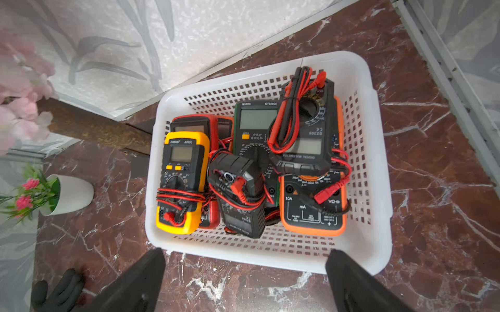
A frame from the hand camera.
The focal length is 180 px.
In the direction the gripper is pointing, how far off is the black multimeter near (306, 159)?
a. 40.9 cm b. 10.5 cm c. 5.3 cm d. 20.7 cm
b. 10.5 cm
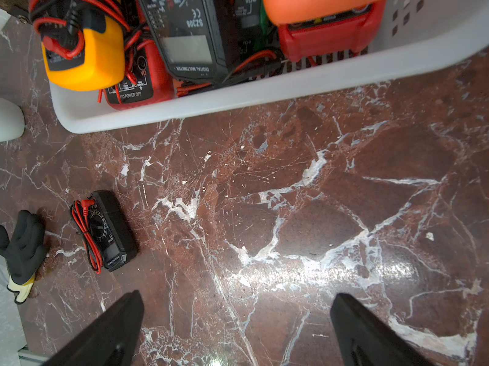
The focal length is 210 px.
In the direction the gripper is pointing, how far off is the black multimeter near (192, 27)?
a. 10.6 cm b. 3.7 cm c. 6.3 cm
a. 10.6 cm
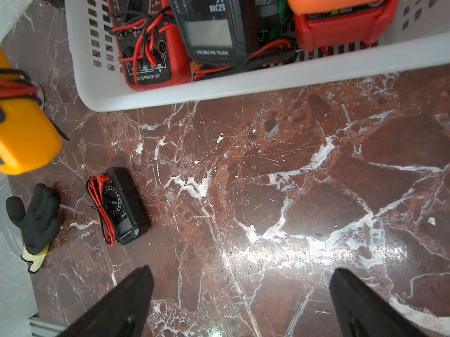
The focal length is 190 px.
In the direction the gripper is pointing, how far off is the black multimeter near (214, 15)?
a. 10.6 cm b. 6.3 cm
a. 10.6 cm
